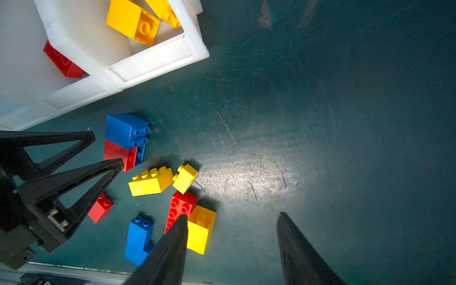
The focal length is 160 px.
**Question:** Which way should the small yellow lego at pixel column 148, row 183 slide to get farther from the centre of the photo, right or left?
**Answer:** Left

**Question:** Facing the lens head-on, would the small yellow lego at pixel column 148, row 183 be off to your left or right?
**Answer:** Right

